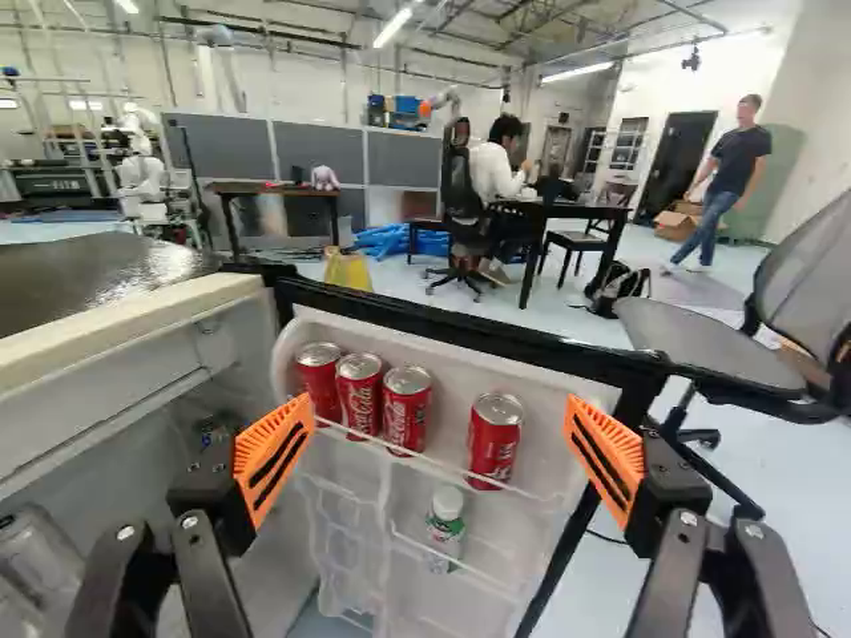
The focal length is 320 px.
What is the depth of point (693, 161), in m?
5.58
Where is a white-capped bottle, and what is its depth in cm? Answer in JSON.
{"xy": [446, 528], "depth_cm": 41.0}
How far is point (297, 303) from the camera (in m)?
0.42
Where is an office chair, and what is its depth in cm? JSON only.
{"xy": [712, 348], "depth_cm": 89.1}
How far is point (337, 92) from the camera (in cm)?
634.9
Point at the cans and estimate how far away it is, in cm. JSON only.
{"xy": [406, 411], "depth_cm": 35.1}
